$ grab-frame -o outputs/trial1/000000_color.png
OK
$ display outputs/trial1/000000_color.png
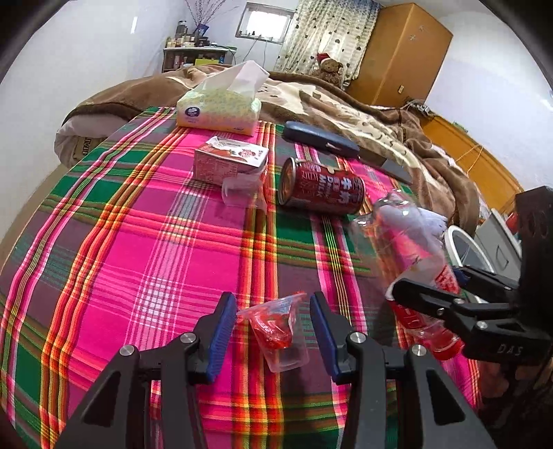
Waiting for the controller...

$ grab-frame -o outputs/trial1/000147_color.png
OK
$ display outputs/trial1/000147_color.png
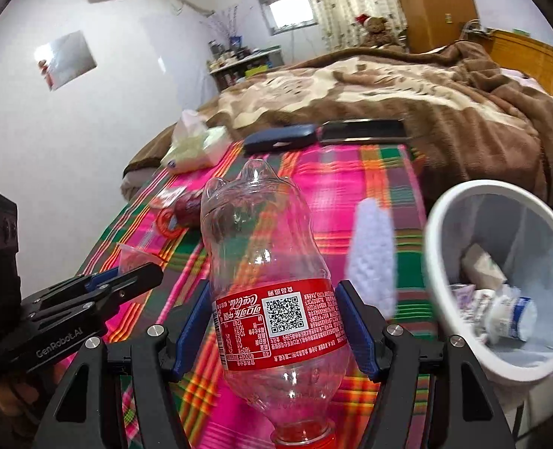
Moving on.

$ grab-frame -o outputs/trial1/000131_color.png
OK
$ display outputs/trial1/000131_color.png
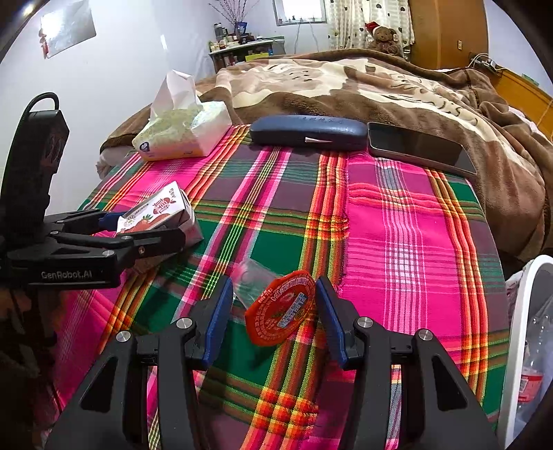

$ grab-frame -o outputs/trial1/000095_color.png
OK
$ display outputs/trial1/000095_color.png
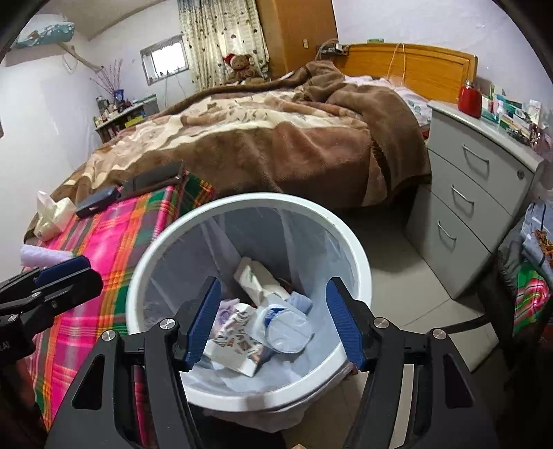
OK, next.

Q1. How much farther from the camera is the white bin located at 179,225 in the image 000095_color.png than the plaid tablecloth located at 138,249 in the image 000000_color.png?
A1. 105 millimeters

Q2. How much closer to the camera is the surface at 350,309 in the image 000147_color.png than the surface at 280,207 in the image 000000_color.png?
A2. 131 millimeters

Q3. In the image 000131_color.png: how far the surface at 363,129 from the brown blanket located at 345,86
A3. approximately 527 millimeters

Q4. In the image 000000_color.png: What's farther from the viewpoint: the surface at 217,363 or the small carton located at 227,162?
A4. the small carton located at 227,162

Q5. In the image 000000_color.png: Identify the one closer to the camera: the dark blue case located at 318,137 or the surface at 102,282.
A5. the surface at 102,282

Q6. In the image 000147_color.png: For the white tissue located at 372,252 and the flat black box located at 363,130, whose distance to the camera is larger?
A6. the flat black box

